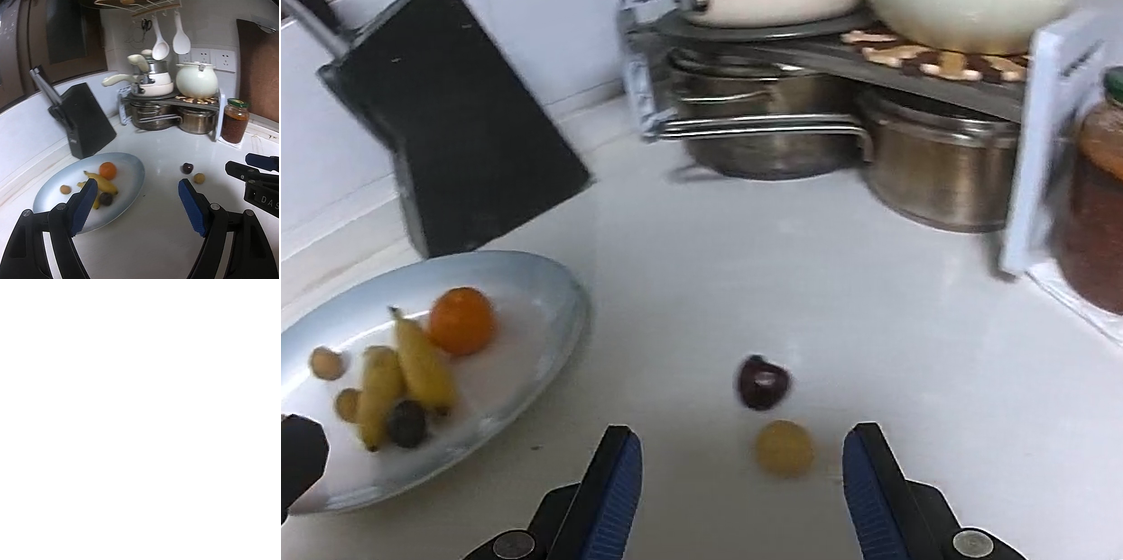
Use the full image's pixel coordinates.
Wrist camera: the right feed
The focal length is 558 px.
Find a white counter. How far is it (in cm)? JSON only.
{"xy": [1049, 440], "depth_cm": 25.0}
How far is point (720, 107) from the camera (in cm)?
43.5
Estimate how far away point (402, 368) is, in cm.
30.8
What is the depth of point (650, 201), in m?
0.47
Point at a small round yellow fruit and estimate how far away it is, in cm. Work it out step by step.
Position in the image: (783, 448)
Edge pixels: (754, 448), (816, 448)
Size in pixels = 816 - 754 = 62 px
Actual size: about 2.8 cm
Depth = focal length * actual size / size in pixels = 558 * 2.8 / 62 = 25.2 cm
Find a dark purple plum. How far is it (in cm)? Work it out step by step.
Position in the image: (762, 382)
Edge pixels: (736, 373), (786, 397)
Size in pixels = sqrt((786 - 736)^2 + (397 - 373)^2) = 55 px
Actual size: about 2.8 cm
Depth = focal length * actual size / size in pixels = 558 * 2.8 / 55 = 28.4 cm
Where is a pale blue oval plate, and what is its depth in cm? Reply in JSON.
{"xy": [544, 295], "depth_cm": 36.3}
